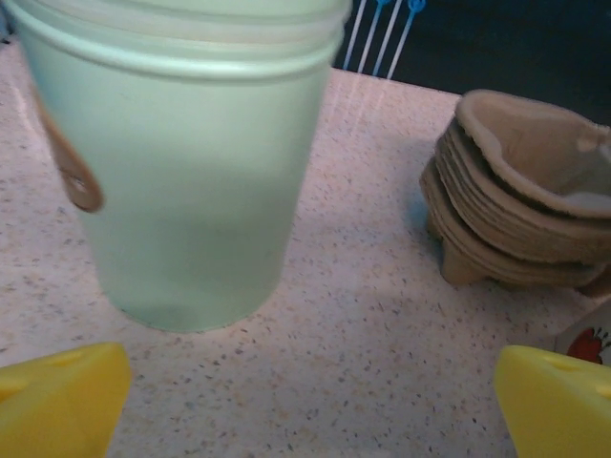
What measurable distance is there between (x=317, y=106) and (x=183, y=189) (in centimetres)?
5.3

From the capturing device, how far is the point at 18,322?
173 millimetres

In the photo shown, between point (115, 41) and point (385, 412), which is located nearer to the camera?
point (115, 41)

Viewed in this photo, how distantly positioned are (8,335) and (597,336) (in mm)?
289

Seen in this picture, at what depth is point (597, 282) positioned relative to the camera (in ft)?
0.802

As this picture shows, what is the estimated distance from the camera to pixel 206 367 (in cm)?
17.6

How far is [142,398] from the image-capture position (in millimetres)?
162

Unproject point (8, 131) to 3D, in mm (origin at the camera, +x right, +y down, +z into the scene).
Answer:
(-209, -68, 258)

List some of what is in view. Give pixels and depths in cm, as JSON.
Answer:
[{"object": "pale green cup", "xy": [181, 162], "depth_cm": 11.2}]

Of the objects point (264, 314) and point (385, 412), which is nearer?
point (385, 412)

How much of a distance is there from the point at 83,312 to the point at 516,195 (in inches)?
8.48

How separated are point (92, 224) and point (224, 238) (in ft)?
0.170

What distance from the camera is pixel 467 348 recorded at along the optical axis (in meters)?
0.213

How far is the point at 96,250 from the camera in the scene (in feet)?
0.524

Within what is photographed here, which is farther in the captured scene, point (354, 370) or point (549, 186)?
point (549, 186)

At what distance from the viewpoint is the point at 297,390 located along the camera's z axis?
0.583 feet

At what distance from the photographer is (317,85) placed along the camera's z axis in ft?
0.380

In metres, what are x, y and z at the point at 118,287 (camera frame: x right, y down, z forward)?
(-0.086, 0.027, 0.171)
